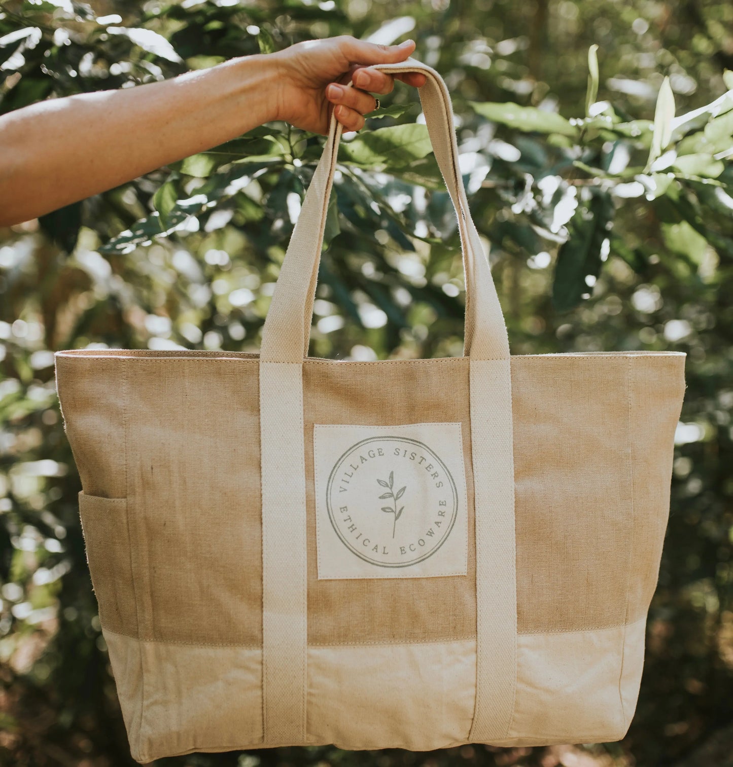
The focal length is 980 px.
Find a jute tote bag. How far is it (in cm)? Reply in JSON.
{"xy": [373, 526], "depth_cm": 81.3}
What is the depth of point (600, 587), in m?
0.847
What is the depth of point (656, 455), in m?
0.861
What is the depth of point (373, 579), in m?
0.819
